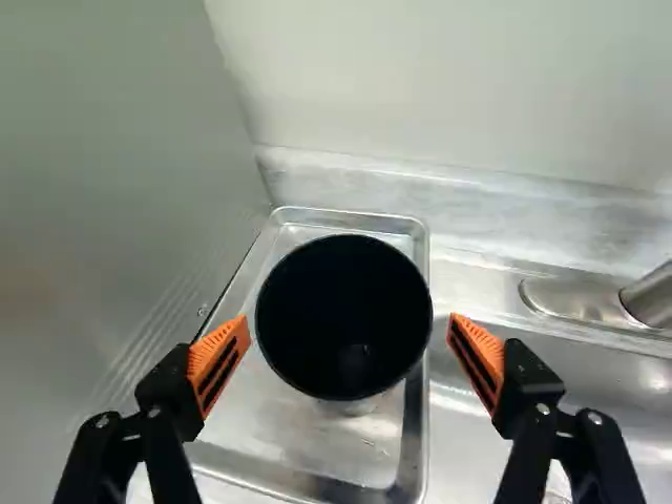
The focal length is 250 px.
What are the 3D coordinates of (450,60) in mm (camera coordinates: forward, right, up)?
(244, 102, 198)

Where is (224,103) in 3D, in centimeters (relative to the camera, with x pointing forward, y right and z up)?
(24.5, -12.1, 15.6)

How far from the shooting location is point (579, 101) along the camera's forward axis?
0.24 metres

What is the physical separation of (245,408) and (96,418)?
6.45 inches

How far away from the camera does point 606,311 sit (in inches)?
11.36

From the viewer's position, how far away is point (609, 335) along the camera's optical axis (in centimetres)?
27.9

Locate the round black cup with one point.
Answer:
(344,314)

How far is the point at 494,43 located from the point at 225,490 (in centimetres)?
46.1

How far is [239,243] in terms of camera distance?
12.26 inches

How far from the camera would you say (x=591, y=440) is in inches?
3.59

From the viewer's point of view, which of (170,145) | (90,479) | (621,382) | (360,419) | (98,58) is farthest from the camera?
(621,382)

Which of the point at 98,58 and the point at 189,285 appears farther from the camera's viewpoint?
the point at 189,285

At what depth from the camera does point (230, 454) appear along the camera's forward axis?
219mm

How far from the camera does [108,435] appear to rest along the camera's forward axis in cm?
9.5

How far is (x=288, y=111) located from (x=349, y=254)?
26.1 cm

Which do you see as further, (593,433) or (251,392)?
(251,392)

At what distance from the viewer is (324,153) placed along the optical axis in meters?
0.35

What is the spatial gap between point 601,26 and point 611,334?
0.997ft
